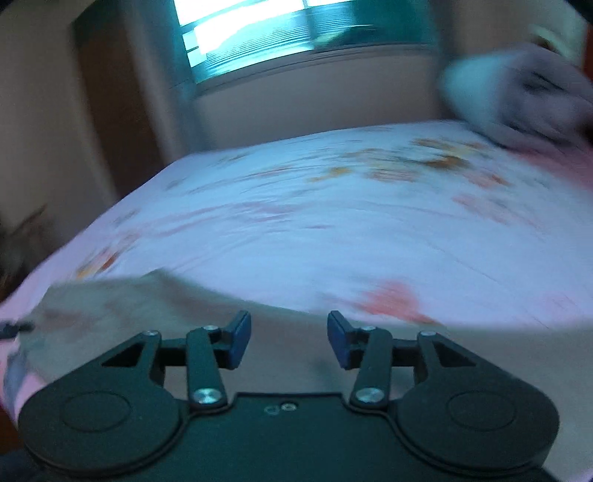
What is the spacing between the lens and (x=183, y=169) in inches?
47.51

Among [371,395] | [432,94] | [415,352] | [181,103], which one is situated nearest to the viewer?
[371,395]

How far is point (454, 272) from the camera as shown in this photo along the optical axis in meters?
0.28

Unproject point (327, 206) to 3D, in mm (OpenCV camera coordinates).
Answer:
(60, -84, 490)

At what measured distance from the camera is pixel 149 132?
1809mm

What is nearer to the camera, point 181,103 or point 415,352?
point 415,352

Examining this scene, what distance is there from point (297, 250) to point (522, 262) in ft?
1.02

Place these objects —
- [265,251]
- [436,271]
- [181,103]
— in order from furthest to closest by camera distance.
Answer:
[181,103] → [265,251] → [436,271]

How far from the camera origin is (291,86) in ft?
4.86

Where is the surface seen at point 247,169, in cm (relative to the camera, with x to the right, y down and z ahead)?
(-15.2, -27.7, 87.0)

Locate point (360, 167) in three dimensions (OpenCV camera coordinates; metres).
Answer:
(0.164, -0.210, 0.636)

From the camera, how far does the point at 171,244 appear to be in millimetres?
524

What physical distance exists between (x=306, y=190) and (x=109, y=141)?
7.498ft

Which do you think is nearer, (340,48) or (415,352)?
(415,352)

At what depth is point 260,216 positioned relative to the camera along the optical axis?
520 millimetres

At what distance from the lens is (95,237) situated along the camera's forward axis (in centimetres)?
72.6

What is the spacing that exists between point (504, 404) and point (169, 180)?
4.095ft

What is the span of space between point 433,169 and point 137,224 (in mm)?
785

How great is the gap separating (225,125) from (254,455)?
1.95 metres

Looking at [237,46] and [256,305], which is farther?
[237,46]

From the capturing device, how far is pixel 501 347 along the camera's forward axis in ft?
0.60

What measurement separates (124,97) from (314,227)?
7.280ft

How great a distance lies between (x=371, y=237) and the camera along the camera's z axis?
37.6cm
